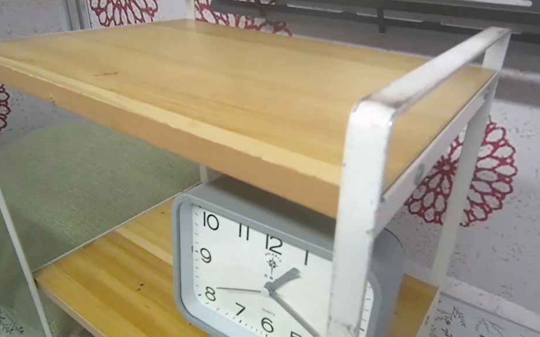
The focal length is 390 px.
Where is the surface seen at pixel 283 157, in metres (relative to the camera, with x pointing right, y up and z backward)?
(0.005, 0.003, -0.131)

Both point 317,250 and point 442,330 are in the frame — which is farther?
point 442,330

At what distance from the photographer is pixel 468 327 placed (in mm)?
492

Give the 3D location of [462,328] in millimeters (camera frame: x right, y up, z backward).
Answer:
(256, -199, -490)

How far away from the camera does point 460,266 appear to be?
0.561 metres

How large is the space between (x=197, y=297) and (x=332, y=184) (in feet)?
0.639

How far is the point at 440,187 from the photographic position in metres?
0.546

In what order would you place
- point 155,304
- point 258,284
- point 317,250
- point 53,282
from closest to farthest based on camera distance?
1. point 317,250
2. point 258,284
3. point 155,304
4. point 53,282

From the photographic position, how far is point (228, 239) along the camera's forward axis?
0.255 m

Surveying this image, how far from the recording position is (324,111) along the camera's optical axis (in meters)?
0.174

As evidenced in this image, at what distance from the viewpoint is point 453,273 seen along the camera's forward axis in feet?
1.865

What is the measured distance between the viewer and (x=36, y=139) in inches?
25.34

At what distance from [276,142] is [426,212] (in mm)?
490

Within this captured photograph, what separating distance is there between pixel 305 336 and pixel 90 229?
13.00 inches

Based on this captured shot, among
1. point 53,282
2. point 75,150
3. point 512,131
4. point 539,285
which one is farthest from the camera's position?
point 75,150

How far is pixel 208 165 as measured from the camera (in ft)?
0.489

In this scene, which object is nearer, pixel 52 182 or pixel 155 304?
pixel 155 304

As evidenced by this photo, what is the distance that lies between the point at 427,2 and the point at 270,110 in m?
0.255

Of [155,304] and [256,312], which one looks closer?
[256,312]

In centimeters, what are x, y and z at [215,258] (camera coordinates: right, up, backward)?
(-3.6, -5.8, -26.3)

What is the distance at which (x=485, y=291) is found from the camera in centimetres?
54.8

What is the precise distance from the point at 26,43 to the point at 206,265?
0.182 m

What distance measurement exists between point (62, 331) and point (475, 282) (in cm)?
53.9
